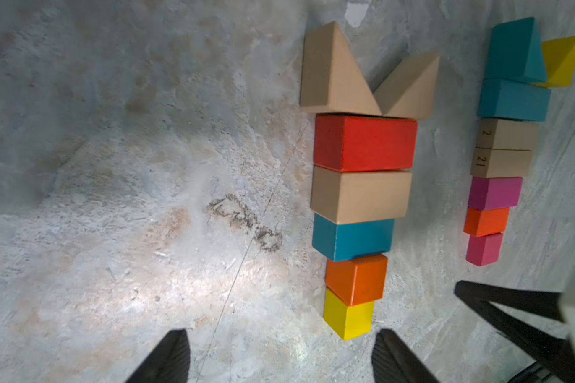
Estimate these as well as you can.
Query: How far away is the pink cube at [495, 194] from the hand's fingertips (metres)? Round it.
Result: Roughly 0.26 meters.
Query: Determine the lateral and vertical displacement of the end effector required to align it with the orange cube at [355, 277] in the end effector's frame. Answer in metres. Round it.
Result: Right by 0.05 meters, down by 0.05 meters.
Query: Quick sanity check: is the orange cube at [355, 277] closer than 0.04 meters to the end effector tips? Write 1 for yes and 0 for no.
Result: 0
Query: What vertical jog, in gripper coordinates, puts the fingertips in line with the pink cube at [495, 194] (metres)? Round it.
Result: Down by 0.04 meters.
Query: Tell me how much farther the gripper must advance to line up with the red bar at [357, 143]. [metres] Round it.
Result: Roughly 0.09 meters.
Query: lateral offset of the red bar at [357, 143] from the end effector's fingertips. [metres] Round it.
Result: Right by 0.05 meters.
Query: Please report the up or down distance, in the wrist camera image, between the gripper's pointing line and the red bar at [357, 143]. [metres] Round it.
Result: Up by 0.03 meters.
